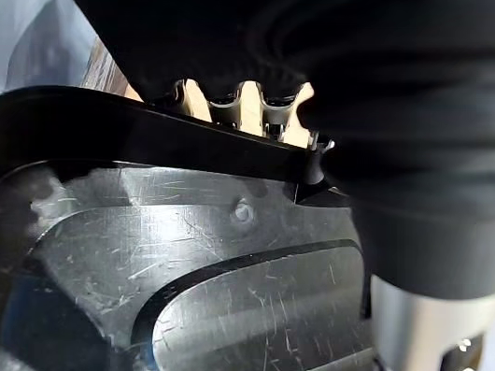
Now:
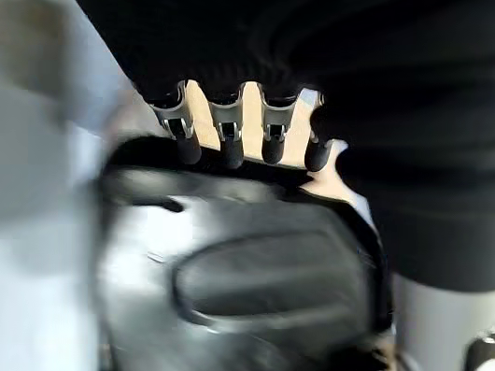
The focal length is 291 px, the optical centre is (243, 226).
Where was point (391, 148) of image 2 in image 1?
on the gripper
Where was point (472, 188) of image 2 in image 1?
on the gripper
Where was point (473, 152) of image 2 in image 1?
on the gripper
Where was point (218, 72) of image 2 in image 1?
on the gripper
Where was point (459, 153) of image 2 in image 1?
on the gripper
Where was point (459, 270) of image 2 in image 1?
on the gripper
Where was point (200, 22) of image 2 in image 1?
on the gripper
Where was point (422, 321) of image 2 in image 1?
on the gripper
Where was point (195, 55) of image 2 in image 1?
on the gripper
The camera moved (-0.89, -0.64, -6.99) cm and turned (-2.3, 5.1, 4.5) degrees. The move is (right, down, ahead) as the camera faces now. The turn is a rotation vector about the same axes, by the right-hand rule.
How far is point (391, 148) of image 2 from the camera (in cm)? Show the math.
Match in image 1: it moves with the camera, so can't triangulate
Estimated depth ≈ 5.6 cm
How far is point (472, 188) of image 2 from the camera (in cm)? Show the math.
Match in image 1: it moves with the camera, so can't triangulate
Estimated depth ≈ 4.9 cm
